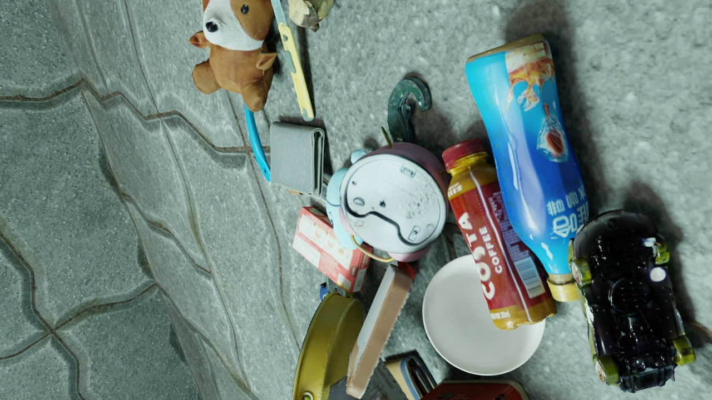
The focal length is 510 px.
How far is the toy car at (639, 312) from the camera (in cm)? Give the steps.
Endpoints: (607, 212), (651, 387)
Real size: about 14.2 cm
Size in pixels = sqrt((651 - 607)^2 + (387 - 212)^2) = 180 px
Distance from the camera = focal length * real size / size in pixels = 510 * 14.2 / 180 = 40.2 cm
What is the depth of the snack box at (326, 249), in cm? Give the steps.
Endpoints: (297, 221), (364, 277)
Real size: about 13.5 cm
Size in pixels = sqrt((364 - 297)^2 + (277 - 221)^2) = 87 px
Distance from the camera = focal length * real size / size in pixels = 510 * 13.5 / 87 = 79.1 cm
